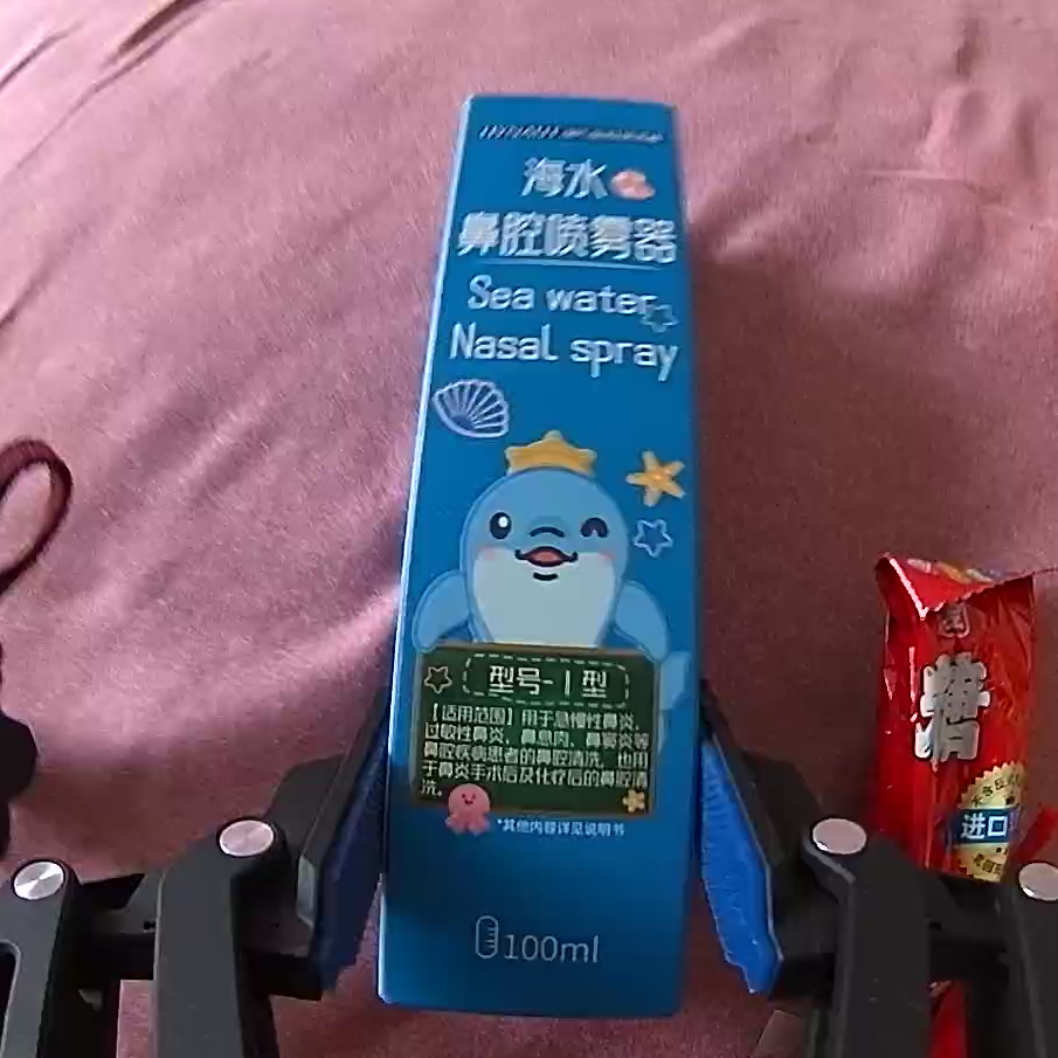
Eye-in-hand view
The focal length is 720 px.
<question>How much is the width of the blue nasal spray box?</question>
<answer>4.5 cm</answer>
